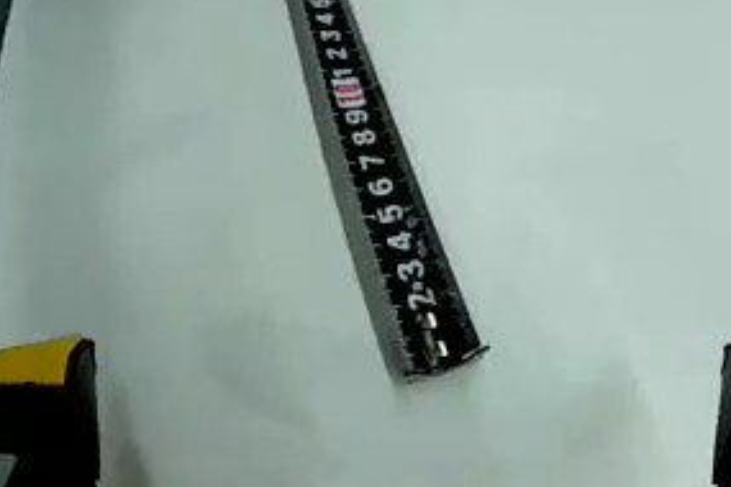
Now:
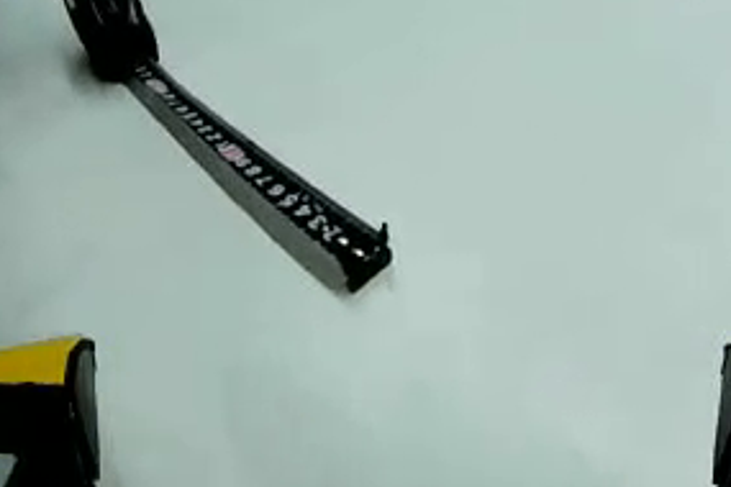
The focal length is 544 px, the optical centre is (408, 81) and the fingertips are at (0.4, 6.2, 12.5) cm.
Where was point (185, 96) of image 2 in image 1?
out of view
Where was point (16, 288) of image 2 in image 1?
[84, 155]
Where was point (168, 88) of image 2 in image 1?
out of view
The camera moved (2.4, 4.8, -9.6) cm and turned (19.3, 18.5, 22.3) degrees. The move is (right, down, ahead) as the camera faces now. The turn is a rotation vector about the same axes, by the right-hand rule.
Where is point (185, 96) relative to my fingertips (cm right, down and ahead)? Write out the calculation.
In image 1: out of view, so can't triangulate
Depth by eye ≈ 31.0 cm
Right of the camera ≈ -13.5 cm
Down from the camera ≈ 0.9 cm
From the fingertips = (right, down, depth) - fingertips = (-13.5, 0.9, 31.0) - (0.4, 6.2, 12.5) = (-13.9, -5.3, 18.5) cm
Would the fingertips close on that exact spot? no
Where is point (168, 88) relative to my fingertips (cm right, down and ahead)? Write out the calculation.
In image 1: out of view, so can't triangulate
Depth by eye ≈ 31.9 cm
Right of the camera ≈ -15.1 cm
Down from the camera ≈ 0.5 cm
From the fingertips = (right, down, depth) - fingertips = (-15.1, 0.5, 31.9) - (0.4, 6.2, 12.5) = (-15.5, -5.7, 19.4) cm
Would the fingertips close on that exact spot? no
